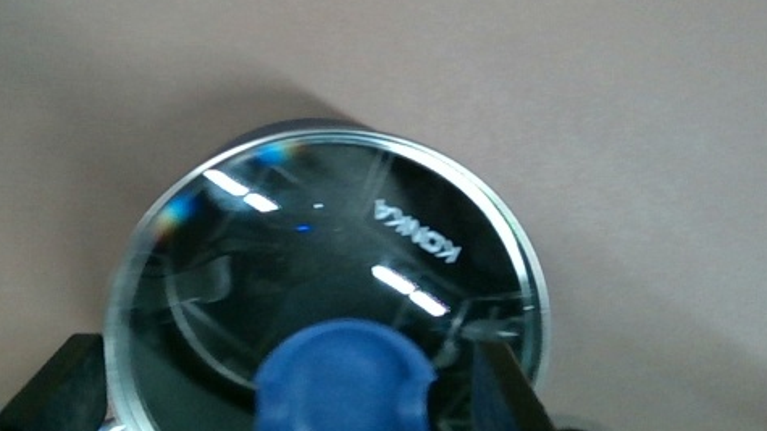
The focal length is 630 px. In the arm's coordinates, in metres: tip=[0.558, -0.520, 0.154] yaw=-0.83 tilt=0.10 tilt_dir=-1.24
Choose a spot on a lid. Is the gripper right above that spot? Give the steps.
Lid: at (312, 225)
Spot straight below the gripper: (288, 335)
Error right in the image: about 0.012 m
Error up in the image: about 0.020 m
Image right, in the arm's axes = (cos(yaw), sin(yaw)) = (cos(-0.83), sin(-0.83)) = (0.675, -0.738)
Image up, in the arm's axes = (-sin(yaw), cos(yaw)) = (0.738, 0.675)
Move = error right * image right + error up * image up = 0.012 * (0.675, -0.738) + 0.020 * (0.738, 0.675) = (0.023, 0.005) m
New position = tip + move = (0.558, -0.520) + (0.023, 0.005) = (0.581, -0.515) m
Length of the move = sqrt(0.023^2 + 0.005^2) = 0.024 m
Lined up (within 0.02 m)? 0.024 >= 0.02, so no
